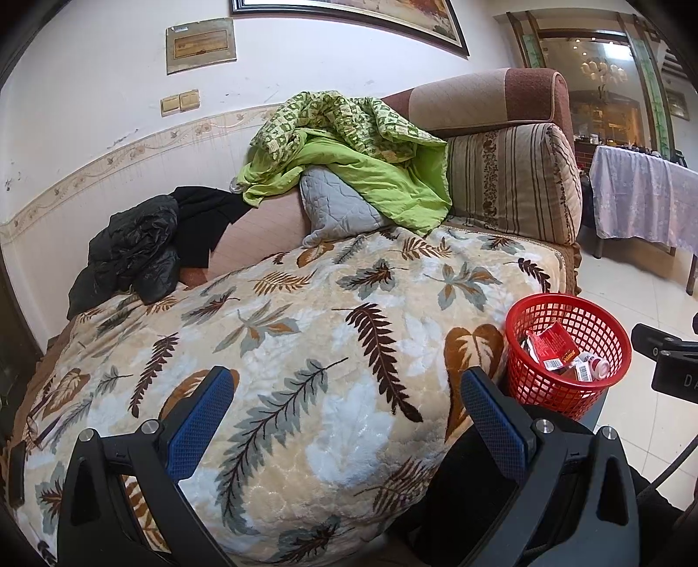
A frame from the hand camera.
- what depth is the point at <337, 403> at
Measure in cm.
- The depth is 27.4 cm.
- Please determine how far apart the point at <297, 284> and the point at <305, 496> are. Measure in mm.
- Close to 449 mm.
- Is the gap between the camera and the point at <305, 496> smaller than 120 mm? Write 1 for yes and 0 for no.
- 0
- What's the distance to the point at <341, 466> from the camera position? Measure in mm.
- The camera is 219 mm from the point at <341, 466>.
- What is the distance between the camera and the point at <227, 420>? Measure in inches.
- The point at <227, 420> sits about 10.1 in away.
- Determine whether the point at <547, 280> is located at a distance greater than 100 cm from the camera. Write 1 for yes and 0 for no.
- 0
